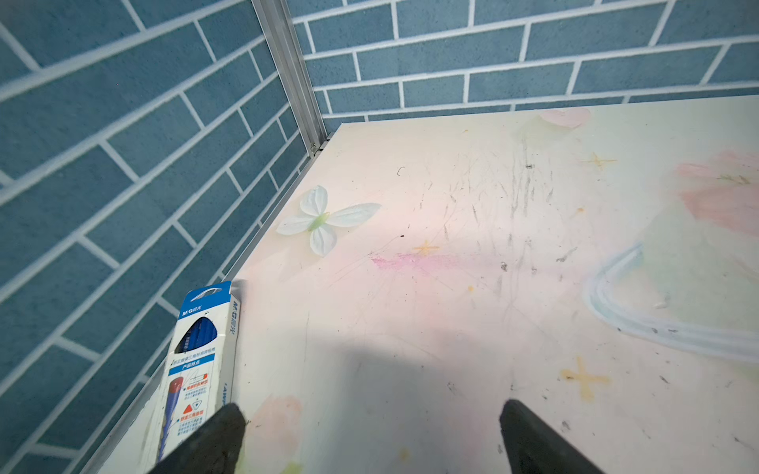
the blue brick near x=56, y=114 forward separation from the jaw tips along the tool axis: 153 mm.
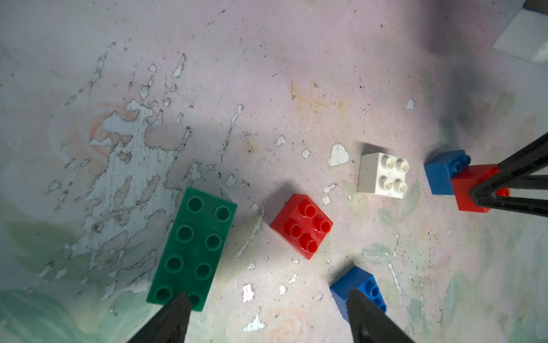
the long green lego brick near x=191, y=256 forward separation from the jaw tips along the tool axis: 19 mm.
